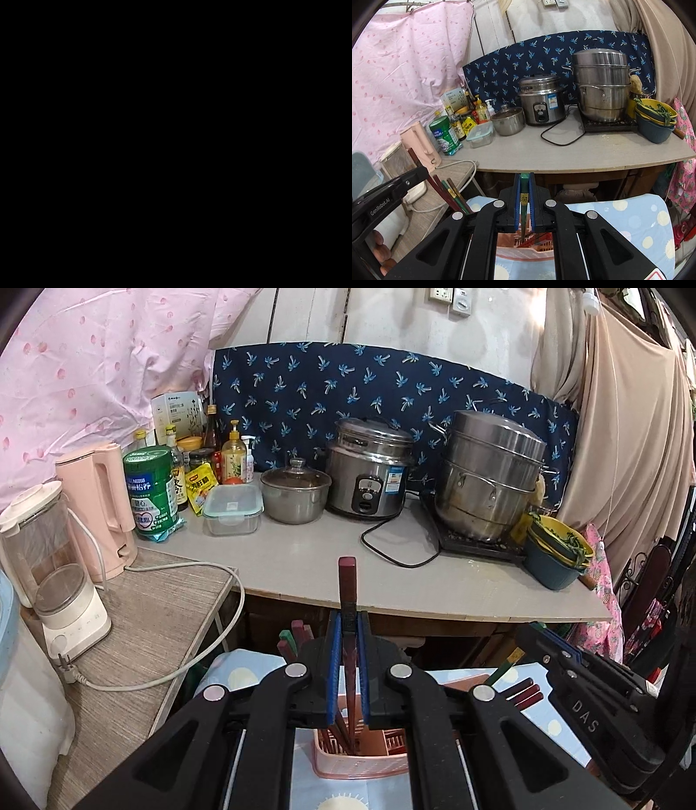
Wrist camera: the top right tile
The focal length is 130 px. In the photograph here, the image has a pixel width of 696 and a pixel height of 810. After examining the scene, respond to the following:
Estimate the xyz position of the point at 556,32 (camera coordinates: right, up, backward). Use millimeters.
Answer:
(224, 798, -678)

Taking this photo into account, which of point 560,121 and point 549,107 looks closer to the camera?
point 549,107

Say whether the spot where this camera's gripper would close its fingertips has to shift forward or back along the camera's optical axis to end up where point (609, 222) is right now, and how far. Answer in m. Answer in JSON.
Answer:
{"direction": "forward", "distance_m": 0.114}

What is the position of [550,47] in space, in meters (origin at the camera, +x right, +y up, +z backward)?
(0.160, 0.614, -0.667)

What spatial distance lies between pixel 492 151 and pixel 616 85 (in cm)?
61.4

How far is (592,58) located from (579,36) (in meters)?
0.405

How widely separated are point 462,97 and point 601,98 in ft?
3.179

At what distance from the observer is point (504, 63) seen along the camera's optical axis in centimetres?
80.9

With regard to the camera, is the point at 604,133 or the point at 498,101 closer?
the point at 604,133

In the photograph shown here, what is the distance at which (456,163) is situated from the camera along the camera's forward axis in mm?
539

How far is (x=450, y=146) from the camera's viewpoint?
0.658m

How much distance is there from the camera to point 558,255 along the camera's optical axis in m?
0.041

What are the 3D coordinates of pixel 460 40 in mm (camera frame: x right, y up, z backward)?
(-505, 816, -714)

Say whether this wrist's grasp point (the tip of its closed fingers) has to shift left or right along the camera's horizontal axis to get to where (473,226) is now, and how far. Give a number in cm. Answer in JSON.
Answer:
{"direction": "left", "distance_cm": 3.1}

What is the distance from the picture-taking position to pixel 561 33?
0.595 metres

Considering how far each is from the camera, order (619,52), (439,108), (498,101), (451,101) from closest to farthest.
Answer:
(619,52) → (439,108) → (451,101) → (498,101)

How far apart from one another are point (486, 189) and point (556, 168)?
0.461m

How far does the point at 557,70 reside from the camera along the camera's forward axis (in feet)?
2.467

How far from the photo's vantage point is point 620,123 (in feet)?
1.591

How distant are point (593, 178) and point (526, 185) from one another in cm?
54.2

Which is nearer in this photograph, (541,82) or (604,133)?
(604,133)

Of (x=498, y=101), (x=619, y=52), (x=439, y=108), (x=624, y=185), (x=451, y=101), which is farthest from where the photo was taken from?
(x=498, y=101)

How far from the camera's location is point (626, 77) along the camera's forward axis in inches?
14.89

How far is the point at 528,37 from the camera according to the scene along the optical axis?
2.436 feet

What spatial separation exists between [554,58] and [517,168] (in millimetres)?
708

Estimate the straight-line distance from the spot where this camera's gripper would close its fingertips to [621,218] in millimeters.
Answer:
311

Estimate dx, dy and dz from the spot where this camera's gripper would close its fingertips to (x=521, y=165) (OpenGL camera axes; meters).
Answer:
(-0.015, -0.040, -0.354)
